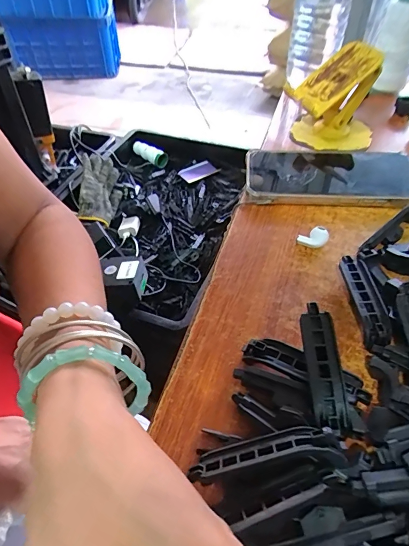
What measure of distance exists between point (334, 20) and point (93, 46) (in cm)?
197.0

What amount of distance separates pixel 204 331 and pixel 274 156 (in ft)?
1.469

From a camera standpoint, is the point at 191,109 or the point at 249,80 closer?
the point at 191,109

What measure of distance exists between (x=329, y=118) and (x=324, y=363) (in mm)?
331

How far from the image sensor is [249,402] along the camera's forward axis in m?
0.213

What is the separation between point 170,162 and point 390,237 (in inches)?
33.51

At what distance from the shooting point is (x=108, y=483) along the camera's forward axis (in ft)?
0.370

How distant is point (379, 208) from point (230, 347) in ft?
0.674

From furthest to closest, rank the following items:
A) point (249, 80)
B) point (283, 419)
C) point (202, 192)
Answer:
point (249, 80), point (202, 192), point (283, 419)

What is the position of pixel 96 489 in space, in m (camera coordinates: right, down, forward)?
(-0.032, 0.063, 0.112)

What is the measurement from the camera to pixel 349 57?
1.330ft

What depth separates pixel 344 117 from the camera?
1.399 feet

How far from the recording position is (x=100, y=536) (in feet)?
0.341

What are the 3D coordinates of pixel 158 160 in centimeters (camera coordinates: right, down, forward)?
(-12.2, -30.1, 101.9)

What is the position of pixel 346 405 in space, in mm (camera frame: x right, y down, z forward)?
(77, 71, 207)

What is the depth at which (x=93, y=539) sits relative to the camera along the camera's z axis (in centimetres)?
10.3

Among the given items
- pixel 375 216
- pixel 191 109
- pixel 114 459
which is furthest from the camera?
pixel 191 109

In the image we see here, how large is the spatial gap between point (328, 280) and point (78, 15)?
227.0 centimetres

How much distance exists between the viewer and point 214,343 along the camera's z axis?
256mm

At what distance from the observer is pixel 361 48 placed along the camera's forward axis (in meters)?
0.397

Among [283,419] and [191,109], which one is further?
[191,109]

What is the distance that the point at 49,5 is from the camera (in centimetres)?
196.9

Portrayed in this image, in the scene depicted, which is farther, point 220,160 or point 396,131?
point 220,160
